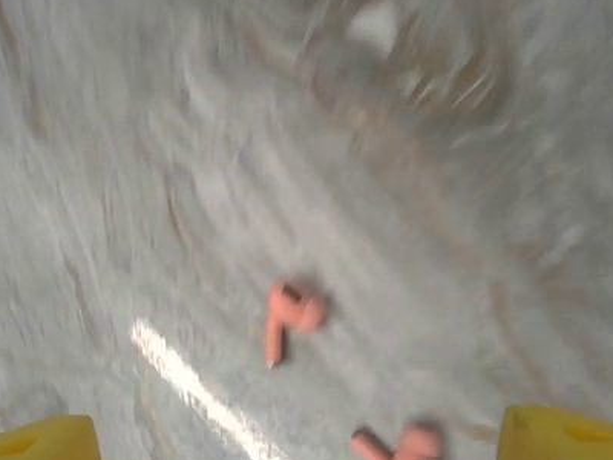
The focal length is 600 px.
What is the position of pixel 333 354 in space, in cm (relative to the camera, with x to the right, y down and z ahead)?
(1.0, 4.5, 22.0)

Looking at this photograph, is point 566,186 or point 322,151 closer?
point 566,186

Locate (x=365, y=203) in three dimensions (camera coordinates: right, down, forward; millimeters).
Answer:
(22, -10, 222)

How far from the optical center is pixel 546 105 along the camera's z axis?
204 mm

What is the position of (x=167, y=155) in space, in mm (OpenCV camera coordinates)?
(-60, -32, 255)

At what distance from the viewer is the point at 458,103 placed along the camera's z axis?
0.703 feet

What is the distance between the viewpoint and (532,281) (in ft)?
0.655

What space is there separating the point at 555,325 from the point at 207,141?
0.489 feet

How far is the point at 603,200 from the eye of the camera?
7.68 inches

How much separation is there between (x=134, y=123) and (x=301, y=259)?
0.331ft

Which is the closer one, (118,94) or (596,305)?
(596,305)

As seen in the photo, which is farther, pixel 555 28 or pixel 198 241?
pixel 198 241

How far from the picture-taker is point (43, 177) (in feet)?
0.910

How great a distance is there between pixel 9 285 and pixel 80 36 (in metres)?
0.123

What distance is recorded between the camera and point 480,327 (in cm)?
20.4

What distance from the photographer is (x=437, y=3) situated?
22.1cm

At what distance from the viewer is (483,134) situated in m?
0.210

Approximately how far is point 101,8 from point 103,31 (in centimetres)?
1.2

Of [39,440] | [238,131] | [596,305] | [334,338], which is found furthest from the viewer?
[238,131]

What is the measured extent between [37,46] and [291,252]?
17.1 cm

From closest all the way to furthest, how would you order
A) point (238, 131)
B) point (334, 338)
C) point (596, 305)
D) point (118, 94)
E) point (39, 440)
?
point (39, 440), point (596, 305), point (334, 338), point (238, 131), point (118, 94)

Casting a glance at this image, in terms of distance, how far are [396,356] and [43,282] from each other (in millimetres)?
163

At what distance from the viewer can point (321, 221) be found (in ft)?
0.746
